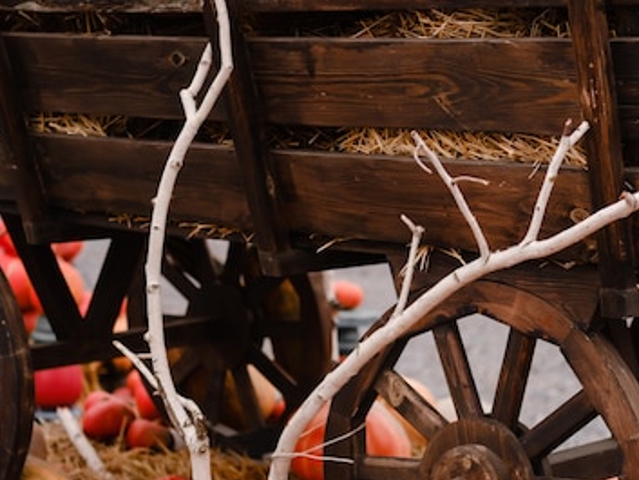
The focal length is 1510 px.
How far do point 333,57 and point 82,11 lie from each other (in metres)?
0.77

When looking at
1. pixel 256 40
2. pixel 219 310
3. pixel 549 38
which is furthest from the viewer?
pixel 219 310

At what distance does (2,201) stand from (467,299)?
1.50 metres

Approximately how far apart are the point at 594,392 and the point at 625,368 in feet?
0.24

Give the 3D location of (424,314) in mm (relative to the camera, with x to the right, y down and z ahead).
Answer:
(195, 138, 2795)

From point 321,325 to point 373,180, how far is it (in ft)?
6.63

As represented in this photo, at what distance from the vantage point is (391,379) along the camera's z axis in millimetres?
3203

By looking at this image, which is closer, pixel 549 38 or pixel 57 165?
pixel 549 38

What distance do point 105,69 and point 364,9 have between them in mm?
781

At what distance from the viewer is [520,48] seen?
268 centimetres

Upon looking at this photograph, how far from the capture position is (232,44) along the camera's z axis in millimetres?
3094

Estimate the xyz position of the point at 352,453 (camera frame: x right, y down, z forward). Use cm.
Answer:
(7, 46, 326)

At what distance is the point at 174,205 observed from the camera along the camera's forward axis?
345cm

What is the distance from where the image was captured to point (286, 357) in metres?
5.08

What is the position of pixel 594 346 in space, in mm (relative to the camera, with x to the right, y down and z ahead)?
(512, 199, 2801)

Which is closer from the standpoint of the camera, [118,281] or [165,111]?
[165,111]

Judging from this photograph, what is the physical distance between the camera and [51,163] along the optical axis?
12.2 feet

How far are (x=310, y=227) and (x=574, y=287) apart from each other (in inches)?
24.8

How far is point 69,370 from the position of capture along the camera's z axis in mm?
5612

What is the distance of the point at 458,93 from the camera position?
2799 millimetres

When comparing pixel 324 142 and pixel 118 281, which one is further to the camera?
pixel 118 281

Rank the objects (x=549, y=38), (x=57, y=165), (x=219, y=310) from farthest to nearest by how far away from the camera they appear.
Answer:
(x=219, y=310), (x=57, y=165), (x=549, y=38)

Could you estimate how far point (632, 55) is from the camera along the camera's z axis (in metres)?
2.57
